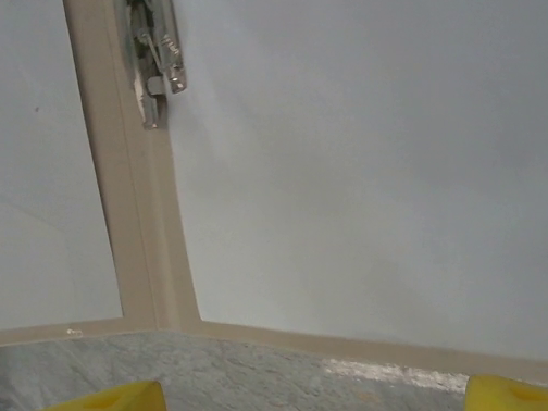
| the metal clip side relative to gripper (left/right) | Left |
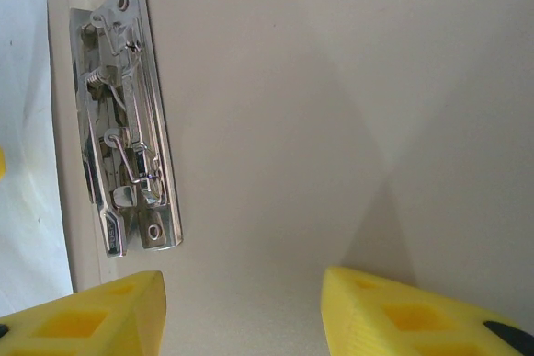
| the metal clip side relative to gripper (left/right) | Left |
